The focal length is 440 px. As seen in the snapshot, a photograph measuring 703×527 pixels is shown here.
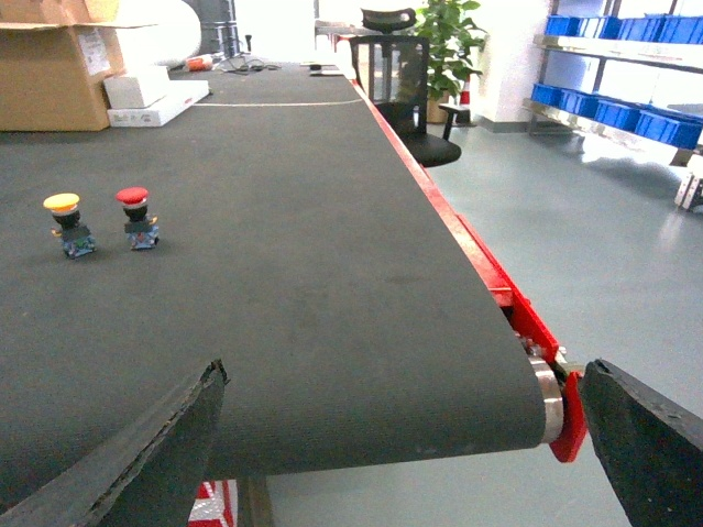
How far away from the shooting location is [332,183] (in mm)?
853

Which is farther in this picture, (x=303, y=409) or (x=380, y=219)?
(x=380, y=219)

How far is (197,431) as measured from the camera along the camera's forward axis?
0.282 ft

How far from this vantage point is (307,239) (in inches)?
25.35

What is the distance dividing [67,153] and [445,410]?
1027 millimetres

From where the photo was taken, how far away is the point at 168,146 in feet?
3.492

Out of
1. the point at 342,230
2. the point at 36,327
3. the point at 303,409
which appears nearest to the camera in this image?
the point at 303,409

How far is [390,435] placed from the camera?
384mm

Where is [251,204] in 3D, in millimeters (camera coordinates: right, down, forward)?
(-170, -101, 760)

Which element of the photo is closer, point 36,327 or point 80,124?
point 36,327

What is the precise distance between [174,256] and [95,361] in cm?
20.1

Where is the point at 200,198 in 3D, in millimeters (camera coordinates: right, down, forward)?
(-264, -114, 784)

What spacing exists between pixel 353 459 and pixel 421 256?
0.297 meters

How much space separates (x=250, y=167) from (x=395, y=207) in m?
0.350

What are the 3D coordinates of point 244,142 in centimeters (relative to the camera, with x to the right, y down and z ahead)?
(-26.2, -29.7, 109.7)

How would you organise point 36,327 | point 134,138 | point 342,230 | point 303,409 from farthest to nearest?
1. point 134,138
2. point 342,230
3. point 36,327
4. point 303,409

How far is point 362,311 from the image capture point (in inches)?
19.22

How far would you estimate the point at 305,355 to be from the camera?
427 mm

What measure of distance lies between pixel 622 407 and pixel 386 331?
1.238ft

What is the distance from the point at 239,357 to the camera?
425 millimetres

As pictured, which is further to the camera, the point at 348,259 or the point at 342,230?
the point at 342,230

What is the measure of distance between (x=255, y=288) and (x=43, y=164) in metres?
0.716

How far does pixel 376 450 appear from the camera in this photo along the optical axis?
38.6 centimetres
